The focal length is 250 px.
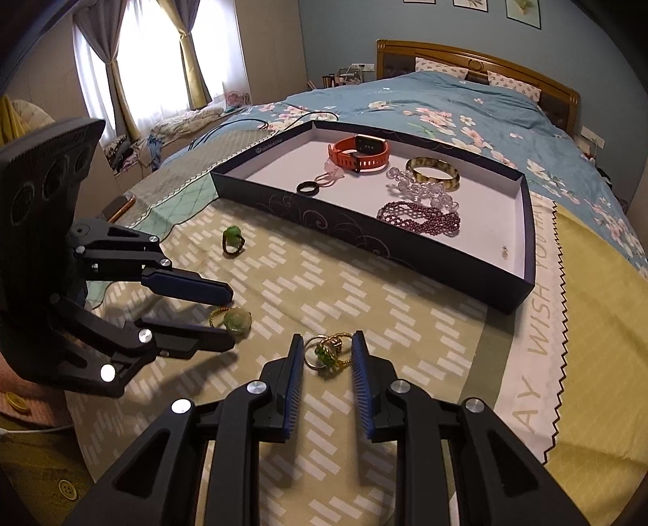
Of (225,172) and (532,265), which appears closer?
(532,265)

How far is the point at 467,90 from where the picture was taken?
3.639 ft

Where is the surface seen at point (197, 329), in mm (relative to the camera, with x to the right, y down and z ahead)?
(-65, 25, 113)

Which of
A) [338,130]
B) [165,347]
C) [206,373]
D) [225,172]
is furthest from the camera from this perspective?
[338,130]

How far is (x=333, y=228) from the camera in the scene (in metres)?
0.18

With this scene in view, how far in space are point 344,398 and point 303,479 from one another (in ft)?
0.15

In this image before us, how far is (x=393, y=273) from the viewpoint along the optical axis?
16.3 cm

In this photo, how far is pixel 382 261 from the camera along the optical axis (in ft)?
0.56

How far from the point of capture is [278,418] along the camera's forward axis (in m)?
0.07

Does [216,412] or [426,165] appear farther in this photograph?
[426,165]

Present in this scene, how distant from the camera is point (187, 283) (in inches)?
5.29

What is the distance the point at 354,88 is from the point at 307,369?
1.56 meters

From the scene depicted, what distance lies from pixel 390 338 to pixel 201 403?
0.11m

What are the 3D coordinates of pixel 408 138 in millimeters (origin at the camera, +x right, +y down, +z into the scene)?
(103, -176, 260)

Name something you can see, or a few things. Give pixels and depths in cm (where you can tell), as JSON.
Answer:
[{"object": "pale green flower ring", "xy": [235, 319]}, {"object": "dark tray", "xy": [405, 251], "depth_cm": 15.4}, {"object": "green stone ring", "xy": [233, 239]}]

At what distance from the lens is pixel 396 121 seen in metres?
0.50

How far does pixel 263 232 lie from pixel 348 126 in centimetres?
21.4

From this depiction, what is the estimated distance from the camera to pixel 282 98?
2.16m
